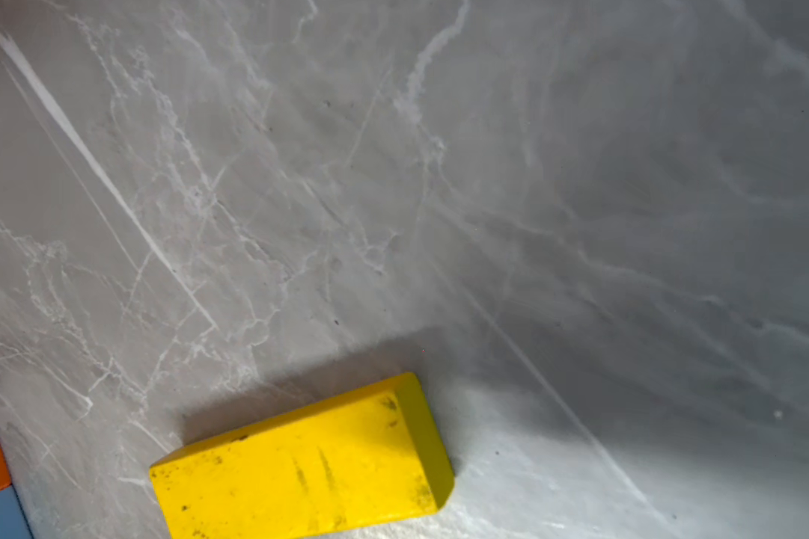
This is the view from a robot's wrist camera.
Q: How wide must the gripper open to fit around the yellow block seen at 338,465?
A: The yellow block seen at 338,465: about 30 mm.
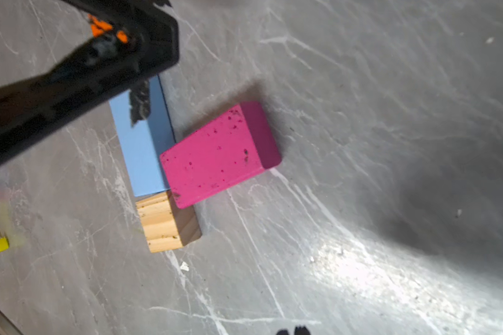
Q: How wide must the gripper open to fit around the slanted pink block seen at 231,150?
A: The slanted pink block seen at 231,150: about 28 mm.
